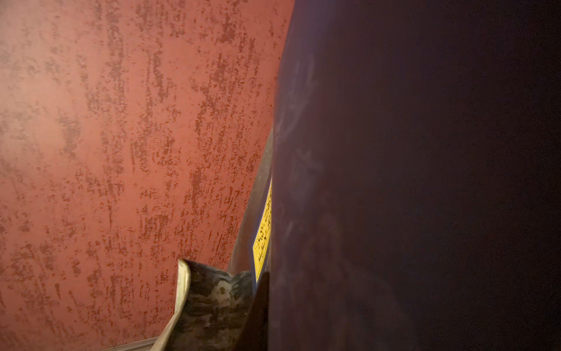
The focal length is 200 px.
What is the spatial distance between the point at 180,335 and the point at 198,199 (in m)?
0.28

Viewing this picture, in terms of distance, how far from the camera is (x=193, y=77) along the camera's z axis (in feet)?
1.09

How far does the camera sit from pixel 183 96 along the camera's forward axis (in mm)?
342

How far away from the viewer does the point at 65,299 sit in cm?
47.6

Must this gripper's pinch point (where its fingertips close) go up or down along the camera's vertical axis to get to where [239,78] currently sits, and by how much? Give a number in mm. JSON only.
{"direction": "up", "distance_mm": 210}

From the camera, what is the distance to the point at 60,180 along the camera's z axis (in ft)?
1.12

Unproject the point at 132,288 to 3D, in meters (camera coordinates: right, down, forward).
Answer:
(-0.397, 0.295, 0.539)

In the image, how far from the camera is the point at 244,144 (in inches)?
16.90

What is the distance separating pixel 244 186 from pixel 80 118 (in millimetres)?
310

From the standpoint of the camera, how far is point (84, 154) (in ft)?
1.09

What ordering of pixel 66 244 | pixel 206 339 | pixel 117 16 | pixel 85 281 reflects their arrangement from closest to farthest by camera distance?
pixel 206 339 → pixel 117 16 → pixel 66 244 → pixel 85 281

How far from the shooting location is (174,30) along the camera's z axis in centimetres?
29.3

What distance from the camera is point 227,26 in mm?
312

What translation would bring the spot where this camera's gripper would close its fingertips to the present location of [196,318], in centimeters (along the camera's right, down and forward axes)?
(-10.0, 11.6, 14.7)

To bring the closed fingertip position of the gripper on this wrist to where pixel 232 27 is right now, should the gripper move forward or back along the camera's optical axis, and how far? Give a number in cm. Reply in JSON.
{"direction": "forward", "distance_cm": 22.0}

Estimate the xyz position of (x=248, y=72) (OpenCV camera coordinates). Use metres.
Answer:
(-0.052, -0.170, 0.357)

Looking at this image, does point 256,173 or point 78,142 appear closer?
point 78,142

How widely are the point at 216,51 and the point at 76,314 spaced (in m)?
0.71

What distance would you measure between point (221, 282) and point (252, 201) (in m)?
0.20

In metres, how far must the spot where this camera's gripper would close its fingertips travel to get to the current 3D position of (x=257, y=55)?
0.35

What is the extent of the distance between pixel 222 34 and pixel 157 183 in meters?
0.29

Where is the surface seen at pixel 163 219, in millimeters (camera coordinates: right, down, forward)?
(-265, 102, 458)

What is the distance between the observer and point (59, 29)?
253 millimetres

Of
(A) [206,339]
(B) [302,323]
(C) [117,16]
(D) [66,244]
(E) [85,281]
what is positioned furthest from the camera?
(E) [85,281]

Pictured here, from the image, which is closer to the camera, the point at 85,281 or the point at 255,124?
the point at 255,124

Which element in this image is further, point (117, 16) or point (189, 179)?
point (189, 179)

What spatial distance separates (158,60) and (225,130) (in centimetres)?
14.6
